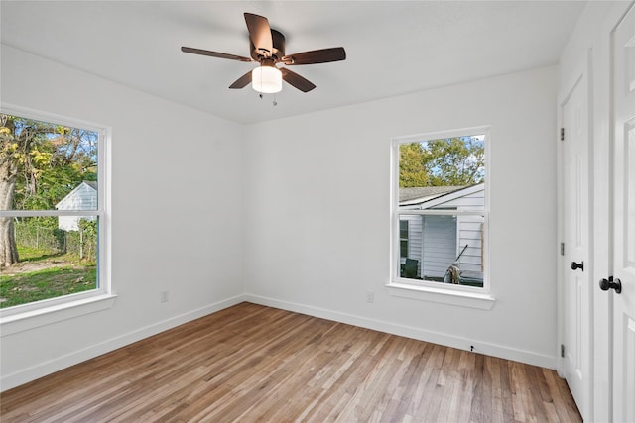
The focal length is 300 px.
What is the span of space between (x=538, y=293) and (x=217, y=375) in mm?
2796

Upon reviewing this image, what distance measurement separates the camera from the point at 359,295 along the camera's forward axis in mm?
3441

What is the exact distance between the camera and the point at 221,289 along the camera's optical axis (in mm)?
3998

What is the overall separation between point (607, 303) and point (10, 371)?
386cm

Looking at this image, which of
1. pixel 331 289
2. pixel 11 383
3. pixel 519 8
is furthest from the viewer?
pixel 331 289

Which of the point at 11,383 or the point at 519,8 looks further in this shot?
the point at 11,383

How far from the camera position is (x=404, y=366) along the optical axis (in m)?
2.57

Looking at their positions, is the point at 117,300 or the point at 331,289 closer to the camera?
the point at 117,300

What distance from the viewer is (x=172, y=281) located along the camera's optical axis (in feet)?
11.1

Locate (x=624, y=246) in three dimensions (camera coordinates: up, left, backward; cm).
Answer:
(-15, -135, -130)

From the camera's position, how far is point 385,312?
328cm

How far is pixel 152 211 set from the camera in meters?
3.21

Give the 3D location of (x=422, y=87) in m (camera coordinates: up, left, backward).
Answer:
(1.25, -1.05, -2.98)

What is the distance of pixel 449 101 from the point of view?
2.94 meters

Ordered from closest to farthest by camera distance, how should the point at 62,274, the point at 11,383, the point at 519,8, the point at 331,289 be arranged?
the point at 519,8 → the point at 11,383 → the point at 62,274 → the point at 331,289

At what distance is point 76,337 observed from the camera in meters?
2.59

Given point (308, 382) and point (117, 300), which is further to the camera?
point (117, 300)

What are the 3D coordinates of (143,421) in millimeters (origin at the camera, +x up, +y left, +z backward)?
(-1338, 1108, -1886)

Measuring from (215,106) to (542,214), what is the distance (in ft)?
11.6

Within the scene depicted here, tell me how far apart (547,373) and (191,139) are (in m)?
4.22

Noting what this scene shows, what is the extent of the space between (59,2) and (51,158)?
1.36 m

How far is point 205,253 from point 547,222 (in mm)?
3645

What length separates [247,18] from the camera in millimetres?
1601
